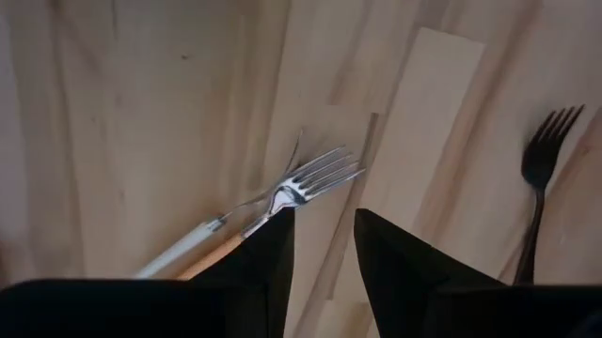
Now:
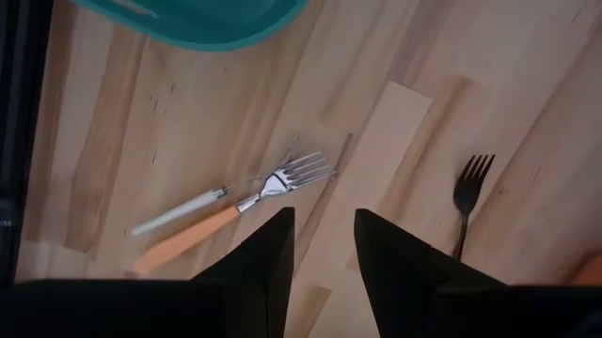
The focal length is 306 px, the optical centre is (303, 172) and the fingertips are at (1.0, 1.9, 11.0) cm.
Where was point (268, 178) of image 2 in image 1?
[275, 192]
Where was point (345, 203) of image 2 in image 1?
[380, 204]
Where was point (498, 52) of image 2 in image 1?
out of view
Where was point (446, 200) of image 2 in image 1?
[513, 175]
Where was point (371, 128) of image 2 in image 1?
[402, 101]
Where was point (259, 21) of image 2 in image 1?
out of view
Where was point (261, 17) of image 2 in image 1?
out of view
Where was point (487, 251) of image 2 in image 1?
[570, 228]
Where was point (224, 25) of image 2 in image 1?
out of view
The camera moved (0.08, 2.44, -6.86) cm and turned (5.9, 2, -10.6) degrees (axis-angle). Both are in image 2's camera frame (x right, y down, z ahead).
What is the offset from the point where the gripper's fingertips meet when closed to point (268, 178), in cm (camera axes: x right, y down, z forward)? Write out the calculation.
In image 1: (275, 192)
Lens distortion: small
Without the rotation = (275, 192) rotated by (-5.9, -2, 10.6) degrees = (258, 217)
Disparity in y = 217 − 178 = 39 px
Pixels from centre = 217 − 172 = 45 px
Depth = (focal length × move down − pixels from centre × move ahead) / disparity = (306 × 2.44 − 45 × (-6.86)) / 39 = (746.64 − (-308.7)) / 39 = 1055.34 / 39 = 27.1 cm
Right of the camera = (x − centre x) × depth / focal length = (268 − 303) × 27.1 / 306 = -3.1 cm
Down from the camera = (y − centre y) × depth / focal length = (178 − 172) × 27.1 / 306 = 0.5 cm
Offset = (right, down, depth) − fingertips = (-3.1, 0.5, 27.1) − (1.0, 1.9, 11.0) = (-4.1, -1.4, 16.1) cm
Between the fingers? no
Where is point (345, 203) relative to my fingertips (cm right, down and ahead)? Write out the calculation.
In image 1: (380, 204)
Lens distortion: small
Without the rotation = (380, 204) rotated by (-5.9, -2, 10.6) degrees = (360, 249)
Disparity in y = 249 − 203 = 46 px
Pixels from centre = 249 − 172 = 77 px
Depth = (focal length × move down − pixels from centre × move ahead) / disparity = (306 × 2.44 − 77 × (-6.86)) / 46 = (746.64 − (-528.22)) / 46 = 1274.86 / 46 = 27.7 cm
Right of the camera = (x − centre x) × depth / focal length = (345 − 303) × 27.7 / 306 = 3.8 cm
Down from the camera = (y − centre y) × depth / focal length = (203 − 172) × 27.7 / 306 = 2.8 cm
Offset = (right, down, depth) − fingertips = (3.8, 2.8, 27.7) − (1.0, 1.9, 11.0) = (2.8, 0.9, 16.7) cm
Between the fingers? no
